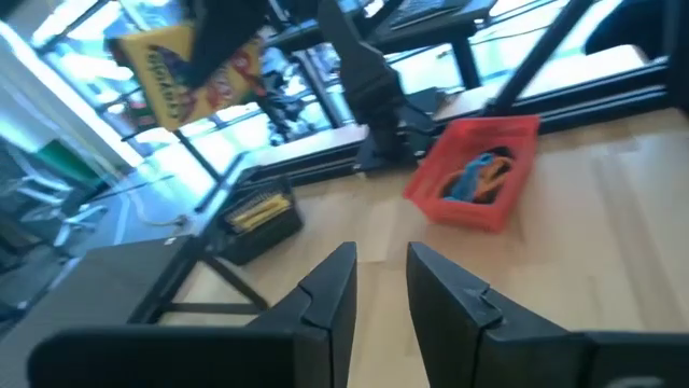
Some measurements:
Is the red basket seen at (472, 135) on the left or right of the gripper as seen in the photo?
right
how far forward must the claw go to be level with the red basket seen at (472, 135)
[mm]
378
